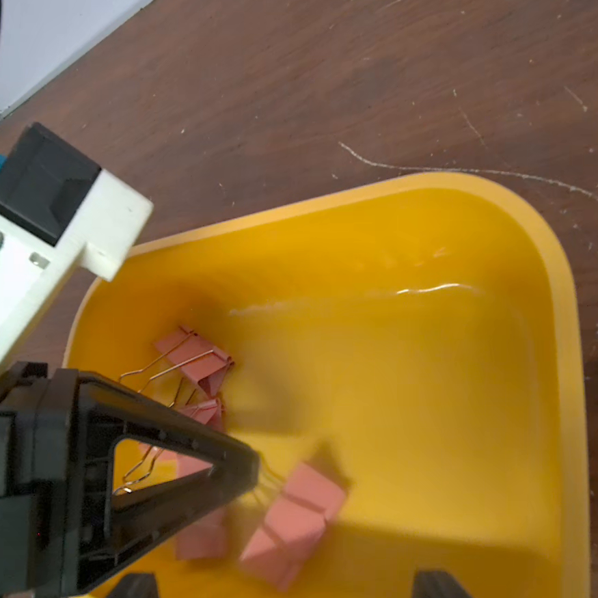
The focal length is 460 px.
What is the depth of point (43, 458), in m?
0.137
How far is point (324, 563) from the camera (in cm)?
21.2
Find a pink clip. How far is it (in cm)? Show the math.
Location: (282, 544)
Edges: (261, 577), (325, 476)
Size in pixels = √((325 - 261)² + (577 - 476)²) = 120 px
Actual size ≈ 5.7 cm
Depth = focal length · actual size / size in pixels = 460 · 5.7 / 120 = 21.9 cm
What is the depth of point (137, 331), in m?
0.294
